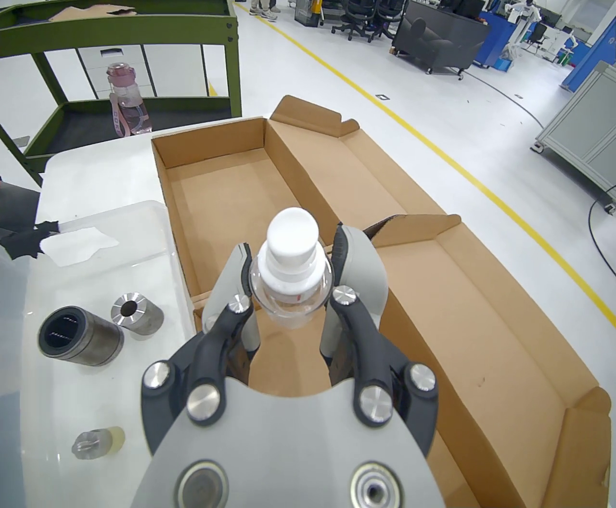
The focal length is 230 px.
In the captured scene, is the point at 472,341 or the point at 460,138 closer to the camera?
the point at 472,341

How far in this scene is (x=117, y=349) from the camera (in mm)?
265

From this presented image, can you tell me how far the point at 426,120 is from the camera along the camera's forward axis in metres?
2.022

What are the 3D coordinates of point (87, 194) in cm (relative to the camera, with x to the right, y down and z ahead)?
(-38.4, -9.1, 39.6)

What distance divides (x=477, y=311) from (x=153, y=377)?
400 millimetres

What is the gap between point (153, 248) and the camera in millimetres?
329

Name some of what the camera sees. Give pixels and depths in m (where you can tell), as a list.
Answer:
- black linear bearing [78, 336]: 0.213 m
- clear plastic bin [159, 212]
- white cap [292, 269]: 0.083 m
- small metal pin [96, 441]: 0.190 m
- metal cylinder [137, 312]: 0.249 m
- pink water bottle [128, 102]

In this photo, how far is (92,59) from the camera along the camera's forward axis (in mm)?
1244

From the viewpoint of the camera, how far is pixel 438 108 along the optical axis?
221.3 centimetres

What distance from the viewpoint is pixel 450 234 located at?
1.344ft

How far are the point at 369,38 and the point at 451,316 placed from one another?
445.3cm

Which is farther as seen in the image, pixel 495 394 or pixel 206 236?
pixel 206 236

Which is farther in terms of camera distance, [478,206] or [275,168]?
[478,206]

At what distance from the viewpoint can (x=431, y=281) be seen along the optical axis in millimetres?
320

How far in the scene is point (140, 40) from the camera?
18.31 inches

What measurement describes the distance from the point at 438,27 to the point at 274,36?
2.025 metres

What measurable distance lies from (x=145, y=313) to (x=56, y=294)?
0.168 metres

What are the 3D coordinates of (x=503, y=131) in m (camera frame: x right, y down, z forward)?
(2.073, -1.162, 2.193)
